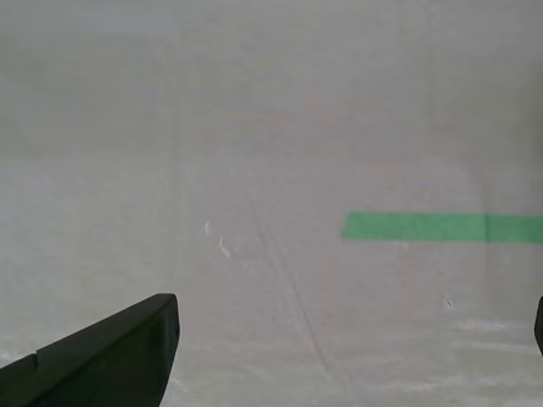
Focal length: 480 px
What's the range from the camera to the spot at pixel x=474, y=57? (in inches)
Approximately 13.0 inches
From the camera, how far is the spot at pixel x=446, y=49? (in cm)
Approximately 33.2 centimeters
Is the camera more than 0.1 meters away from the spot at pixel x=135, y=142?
Yes
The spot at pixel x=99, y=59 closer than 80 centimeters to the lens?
Yes
